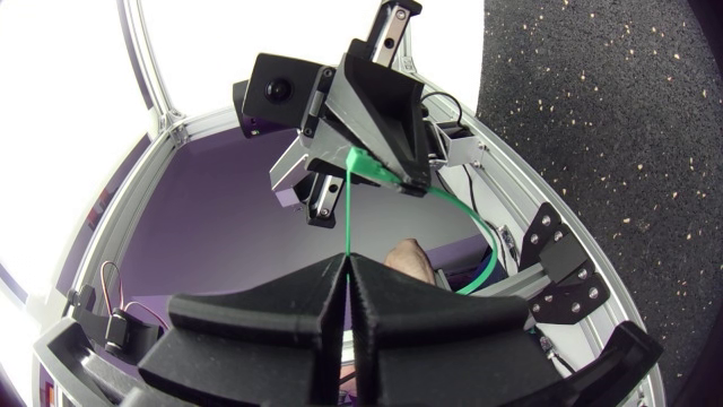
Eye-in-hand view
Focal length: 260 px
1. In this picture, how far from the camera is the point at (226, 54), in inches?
23.6 inches
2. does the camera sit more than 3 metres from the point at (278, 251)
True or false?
False
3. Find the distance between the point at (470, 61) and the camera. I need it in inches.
15.9 inches
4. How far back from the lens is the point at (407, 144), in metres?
0.109 metres
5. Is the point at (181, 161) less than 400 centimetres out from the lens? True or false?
True
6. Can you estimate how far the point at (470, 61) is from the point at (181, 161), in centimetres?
251.7 centimetres
